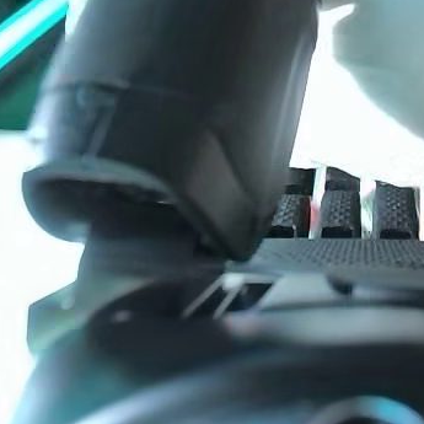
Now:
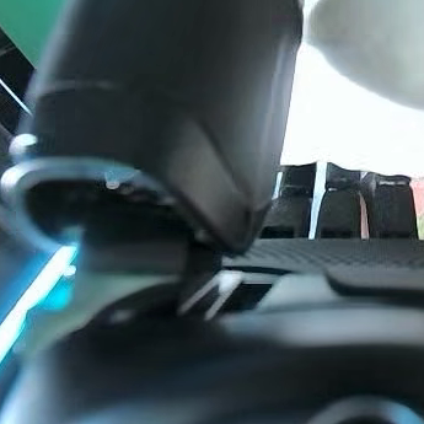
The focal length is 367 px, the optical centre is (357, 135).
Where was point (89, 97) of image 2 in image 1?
on the gripper
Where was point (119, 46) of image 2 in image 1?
moved
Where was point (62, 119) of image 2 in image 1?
on the gripper
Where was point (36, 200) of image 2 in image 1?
on the gripper
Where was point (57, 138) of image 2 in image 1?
on the gripper
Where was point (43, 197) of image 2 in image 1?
on the gripper
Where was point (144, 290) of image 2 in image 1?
on the gripper
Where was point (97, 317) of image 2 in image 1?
on the gripper
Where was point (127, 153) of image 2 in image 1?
on the gripper
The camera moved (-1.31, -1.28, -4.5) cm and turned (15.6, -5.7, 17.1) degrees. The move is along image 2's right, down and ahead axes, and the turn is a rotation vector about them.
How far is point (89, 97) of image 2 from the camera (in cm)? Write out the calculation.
In image 1: it moves with the camera, so can't triangulate
Depth ≈ 4.8 cm
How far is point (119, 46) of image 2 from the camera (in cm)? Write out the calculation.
In image 1: it moved, so can't triangulate
Depth ≈ 5.1 cm
